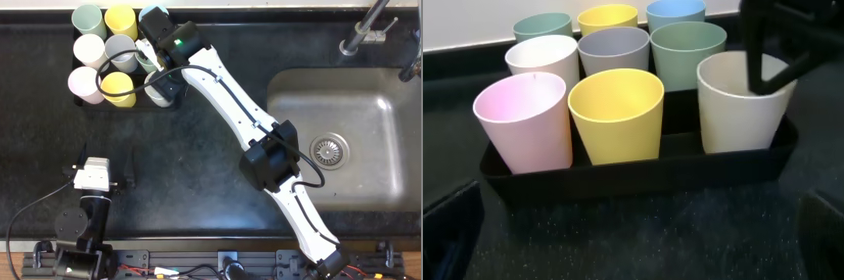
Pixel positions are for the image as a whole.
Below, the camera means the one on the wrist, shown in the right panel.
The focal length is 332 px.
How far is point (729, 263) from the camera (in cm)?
22.9
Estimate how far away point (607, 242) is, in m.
0.253
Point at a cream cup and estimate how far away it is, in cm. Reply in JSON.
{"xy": [737, 123], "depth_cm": 25.6}
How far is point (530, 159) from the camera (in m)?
0.270
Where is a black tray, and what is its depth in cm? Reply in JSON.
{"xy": [640, 181], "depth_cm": 28.0}
